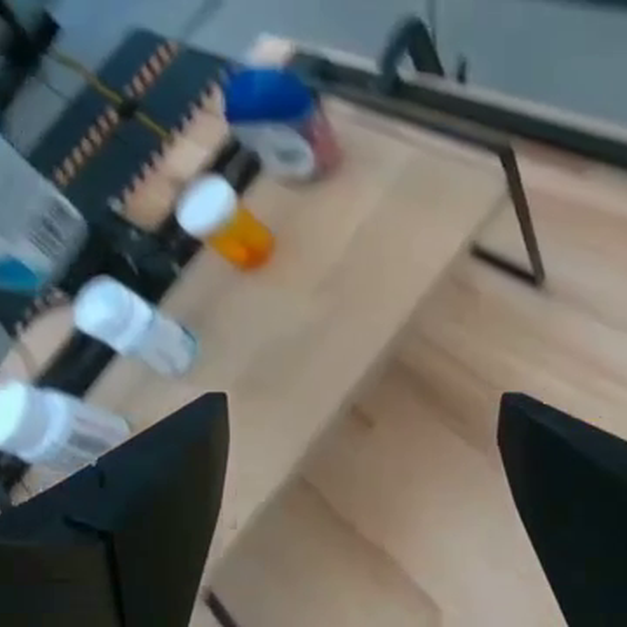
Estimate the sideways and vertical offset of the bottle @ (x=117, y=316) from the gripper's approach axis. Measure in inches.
left 5.6; down 2.9
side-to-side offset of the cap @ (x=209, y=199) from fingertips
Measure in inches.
left 3.4
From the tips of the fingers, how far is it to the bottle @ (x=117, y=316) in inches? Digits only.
11.8
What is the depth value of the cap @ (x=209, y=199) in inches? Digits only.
15.9
